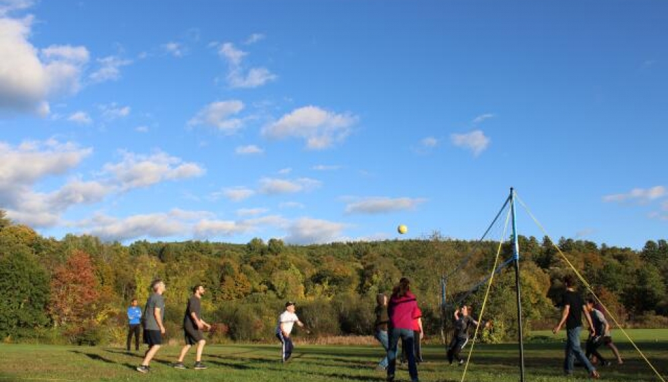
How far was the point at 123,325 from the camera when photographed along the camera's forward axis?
5950cm

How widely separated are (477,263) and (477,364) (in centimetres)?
5547

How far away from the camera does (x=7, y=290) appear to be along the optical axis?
185 ft

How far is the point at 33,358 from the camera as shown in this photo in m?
18.9

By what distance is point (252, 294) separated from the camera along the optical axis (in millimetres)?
79812

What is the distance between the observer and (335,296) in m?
67.1

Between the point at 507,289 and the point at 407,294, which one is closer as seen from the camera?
the point at 407,294

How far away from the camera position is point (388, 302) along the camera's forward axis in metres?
13.1

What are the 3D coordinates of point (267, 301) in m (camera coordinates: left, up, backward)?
(7.29, -12.22, -67.81)

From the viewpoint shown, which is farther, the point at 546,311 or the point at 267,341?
the point at 546,311

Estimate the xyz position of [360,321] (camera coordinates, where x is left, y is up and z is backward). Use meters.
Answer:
(-2.53, -12.48, -58.59)

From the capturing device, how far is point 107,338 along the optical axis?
4750 cm

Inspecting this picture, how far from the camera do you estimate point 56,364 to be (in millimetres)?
16438

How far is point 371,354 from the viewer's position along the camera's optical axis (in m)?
23.8

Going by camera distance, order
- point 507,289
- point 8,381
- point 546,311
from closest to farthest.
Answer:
point 8,381 < point 507,289 < point 546,311

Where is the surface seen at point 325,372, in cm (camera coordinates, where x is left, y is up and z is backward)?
(19, -421, -1428)

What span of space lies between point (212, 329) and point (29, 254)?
2006cm

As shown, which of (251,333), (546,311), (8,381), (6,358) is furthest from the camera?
(546,311)

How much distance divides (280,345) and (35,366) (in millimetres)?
24390

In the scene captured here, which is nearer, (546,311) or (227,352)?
(227,352)

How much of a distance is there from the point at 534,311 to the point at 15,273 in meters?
48.6

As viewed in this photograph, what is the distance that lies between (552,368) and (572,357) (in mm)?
2086

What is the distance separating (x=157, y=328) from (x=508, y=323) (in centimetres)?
3710
